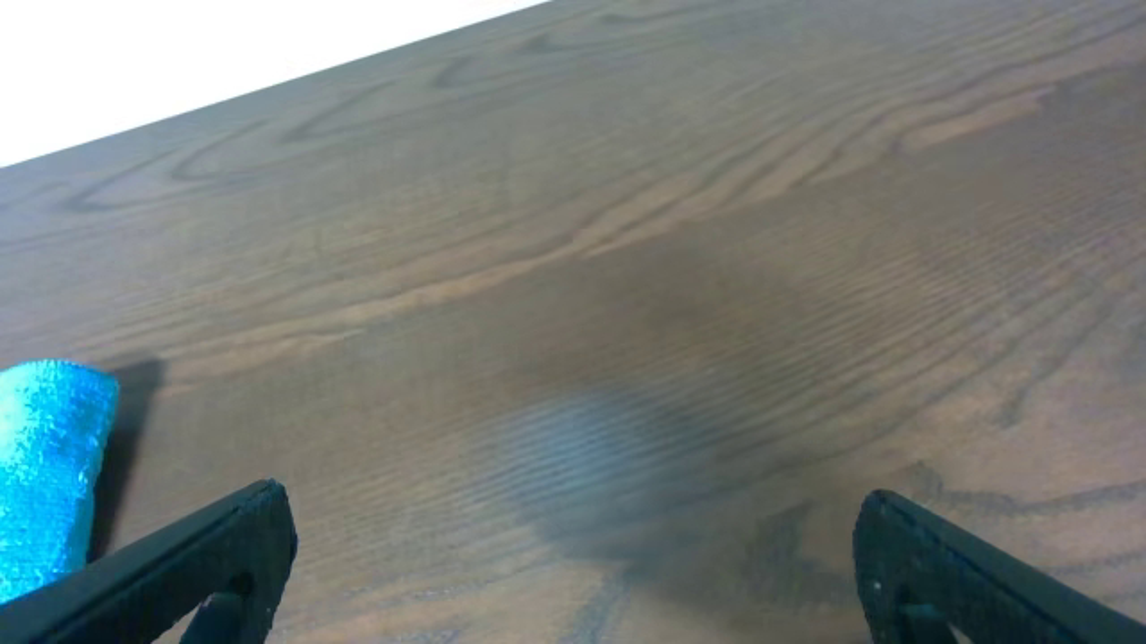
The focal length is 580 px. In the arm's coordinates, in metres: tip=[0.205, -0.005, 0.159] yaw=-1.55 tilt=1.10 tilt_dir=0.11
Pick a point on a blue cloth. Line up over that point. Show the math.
Blue cloth: at (58, 394)
Going straight down, the gripper lands: below the image
Error right in the image ≈ -0.292 m
Error up in the image ≈ 0.121 m
Image right, in the arm's axes = (cos(yaw), sin(yaw)) = (cos(-1.55), sin(-1.55)) = (0.021, -1.000)
Image up, in the arm's axes = (-sin(yaw), cos(yaw)) = (1.000, 0.021)
Move = error right · image right + error up · image up = -0.292 · (0.021, -1.000) + 0.121 · (1.000, 0.021) = (0.115, 0.295) m
Target = tip + move = (0.205, -0.005) + (0.115, 0.295) = (0.320, 0.290) m
Length of the move = √(0.115² + 0.295²) = 0.317 m
Lined up before the move (within 0.02 m)? 0.317 ≥ 0.02, so no
